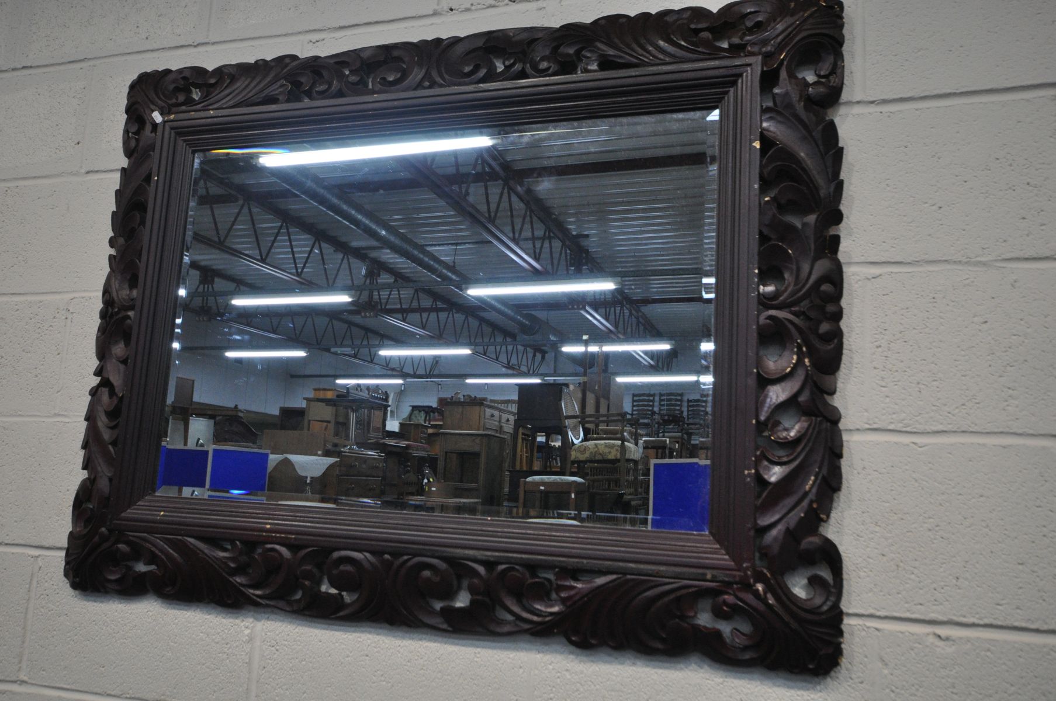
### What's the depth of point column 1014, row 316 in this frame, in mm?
It's 1452 millimeters away.

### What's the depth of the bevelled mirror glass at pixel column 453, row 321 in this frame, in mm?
It's 1727 millimeters away.

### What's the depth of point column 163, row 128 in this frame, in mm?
It's 1831 millimeters away.

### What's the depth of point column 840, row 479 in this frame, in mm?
It's 1470 millimeters away.

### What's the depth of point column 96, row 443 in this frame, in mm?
It's 1771 millimeters away.

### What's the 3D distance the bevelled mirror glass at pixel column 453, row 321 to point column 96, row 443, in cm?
The distance is about 58.9 centimeters.

